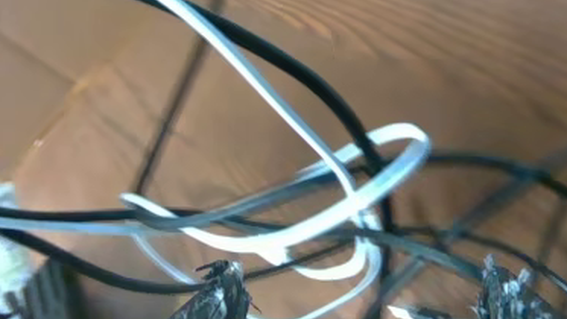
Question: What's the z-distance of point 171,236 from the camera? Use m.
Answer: The depth is 0.534m.

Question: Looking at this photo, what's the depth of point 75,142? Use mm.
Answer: That's 827mm.

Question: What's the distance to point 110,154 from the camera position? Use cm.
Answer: Point 110,154 sits about 72.5cm away.

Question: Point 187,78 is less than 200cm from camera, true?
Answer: Yes.

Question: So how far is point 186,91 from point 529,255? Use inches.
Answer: Around 19.6in, point to point.

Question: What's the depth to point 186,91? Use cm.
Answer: I'd say 67.2cm.

